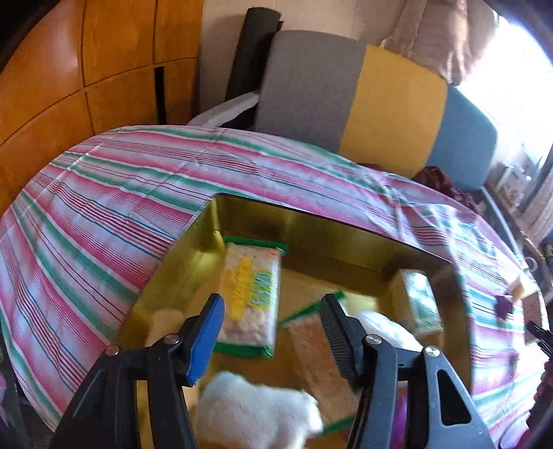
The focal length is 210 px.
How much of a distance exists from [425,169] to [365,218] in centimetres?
46.7

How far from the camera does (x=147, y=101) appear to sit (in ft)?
2.280

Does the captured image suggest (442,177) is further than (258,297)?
Yes

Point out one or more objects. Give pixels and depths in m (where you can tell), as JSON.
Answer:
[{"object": "green-edged clear snack packet", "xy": [251, 293]}, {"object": "shiny gold rectangular box", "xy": [310, 238], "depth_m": 0.209}]

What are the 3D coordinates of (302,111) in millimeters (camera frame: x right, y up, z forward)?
(124, 522, 733)

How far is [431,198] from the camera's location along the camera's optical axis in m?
0.366

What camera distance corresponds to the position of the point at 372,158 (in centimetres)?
75.1

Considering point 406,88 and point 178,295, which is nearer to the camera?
point 178,295

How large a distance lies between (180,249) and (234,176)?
173 millimetres

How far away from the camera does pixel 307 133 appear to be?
78.2 cm

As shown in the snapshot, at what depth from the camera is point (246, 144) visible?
359mm

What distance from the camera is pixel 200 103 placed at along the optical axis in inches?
41.46

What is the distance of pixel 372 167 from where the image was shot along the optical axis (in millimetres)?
479

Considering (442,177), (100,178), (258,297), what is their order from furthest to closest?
(442,177)
(100,178)
(258,297)

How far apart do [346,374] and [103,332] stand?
0.207 metres

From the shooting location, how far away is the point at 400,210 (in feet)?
0.976

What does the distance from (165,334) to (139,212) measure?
21.0 centimetres

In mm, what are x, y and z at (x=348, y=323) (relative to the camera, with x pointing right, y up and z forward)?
(34, -37, 85)
